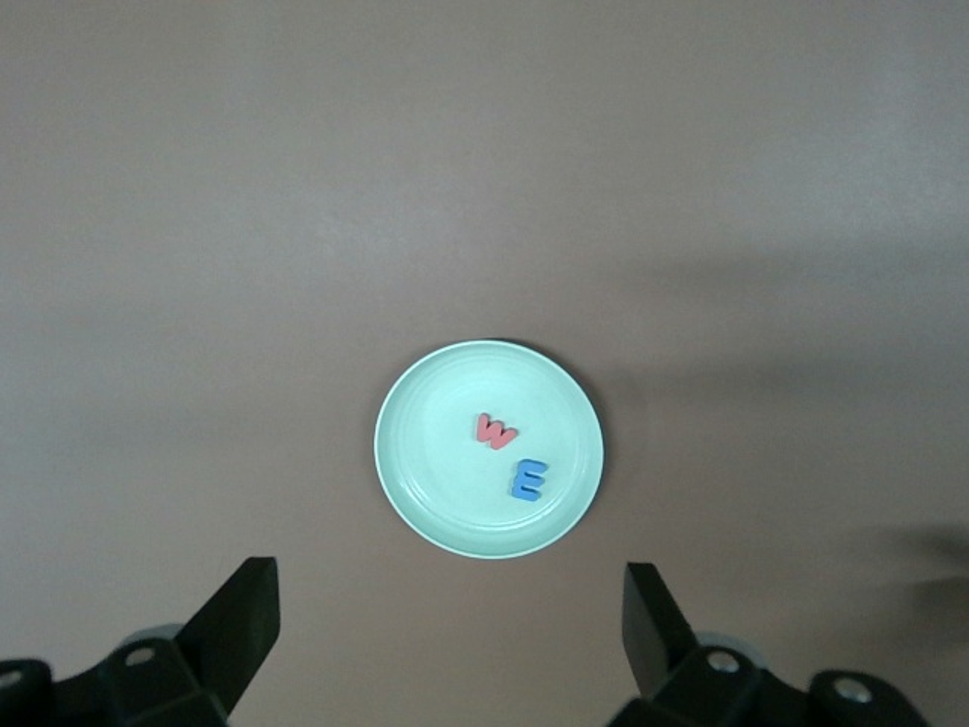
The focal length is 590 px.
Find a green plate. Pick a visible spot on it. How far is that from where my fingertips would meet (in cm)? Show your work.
Where the fingertips would meet: at (452, 591), depth ≈ 16.4 cm
Green plate: at (448, 480), depth ≈ 54.2 cm
Forward = object depth − fingertip depth = 54.2 − 16.4 = 37.8 cm
Right of the fingertips ≈ -2.7 cm
Down from the fingertips ≈ 4.0 cm
Distance = √(forward² + right² + down²) = √(37.8² + (-2.7)² + 4.0²) = 38.1 cm
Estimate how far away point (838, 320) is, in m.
0.483
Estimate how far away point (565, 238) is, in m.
0.493
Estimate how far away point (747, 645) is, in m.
0.550
